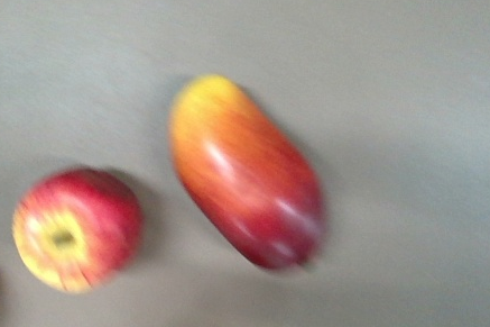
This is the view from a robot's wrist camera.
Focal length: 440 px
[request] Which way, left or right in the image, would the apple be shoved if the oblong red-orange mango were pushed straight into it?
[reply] Left
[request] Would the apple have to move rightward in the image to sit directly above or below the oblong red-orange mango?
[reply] Yes
